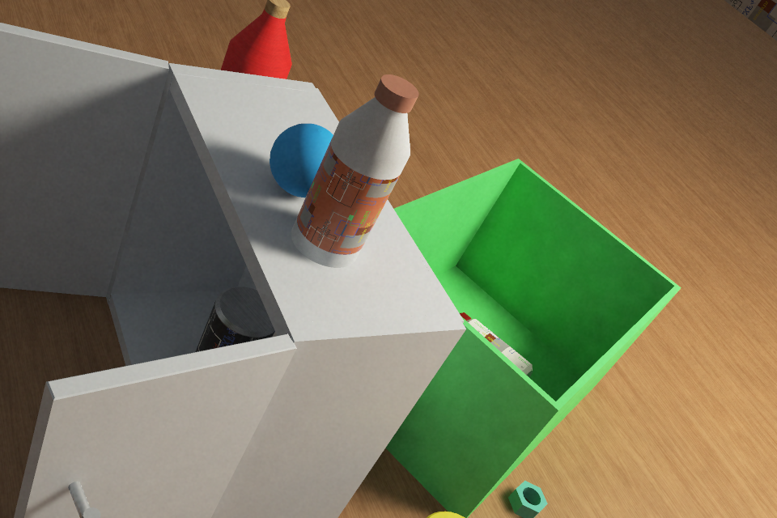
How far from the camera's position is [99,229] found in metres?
0.885

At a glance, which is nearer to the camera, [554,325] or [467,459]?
[467,459]

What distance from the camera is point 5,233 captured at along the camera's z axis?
2.807ft

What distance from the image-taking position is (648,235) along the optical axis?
1702mm

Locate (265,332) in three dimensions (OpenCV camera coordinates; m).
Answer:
(-0.132, 0.078, 0.848)

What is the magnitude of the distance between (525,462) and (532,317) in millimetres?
275

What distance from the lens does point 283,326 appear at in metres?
0.582

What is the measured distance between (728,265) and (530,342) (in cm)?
74.6

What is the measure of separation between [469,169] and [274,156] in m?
0.963

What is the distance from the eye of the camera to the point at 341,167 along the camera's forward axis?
1.948 ft

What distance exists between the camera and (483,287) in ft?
4.242

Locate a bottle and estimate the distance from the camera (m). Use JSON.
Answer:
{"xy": [356, 176], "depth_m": 0.592}

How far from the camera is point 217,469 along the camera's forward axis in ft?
2.083

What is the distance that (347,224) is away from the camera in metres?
0.619

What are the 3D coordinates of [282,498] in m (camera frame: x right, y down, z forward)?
(-0.099, 0.223, 0.741)

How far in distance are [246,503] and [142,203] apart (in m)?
0.348

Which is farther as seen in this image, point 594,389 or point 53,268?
point 594,389

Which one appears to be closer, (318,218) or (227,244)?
(318,218)
